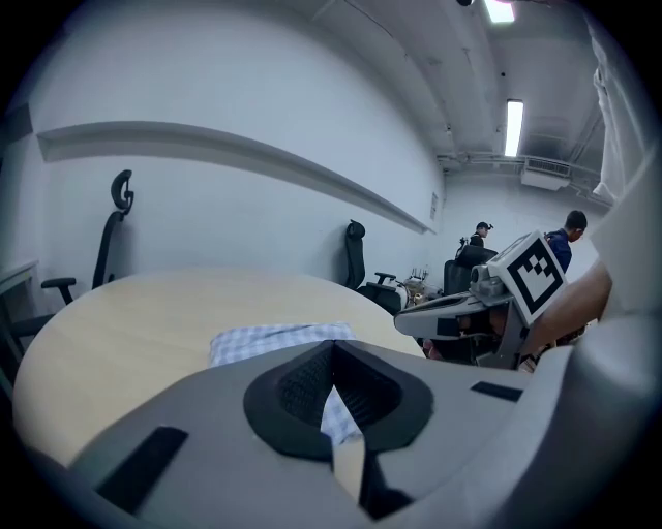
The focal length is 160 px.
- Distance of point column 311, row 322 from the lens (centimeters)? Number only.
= 37.4
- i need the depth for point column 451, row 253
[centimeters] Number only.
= 308.0
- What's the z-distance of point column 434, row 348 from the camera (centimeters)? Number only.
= 16.1
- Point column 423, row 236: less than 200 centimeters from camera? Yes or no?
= no
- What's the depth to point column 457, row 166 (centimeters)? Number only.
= 267.6
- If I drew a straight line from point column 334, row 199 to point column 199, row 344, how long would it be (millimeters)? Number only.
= 1431
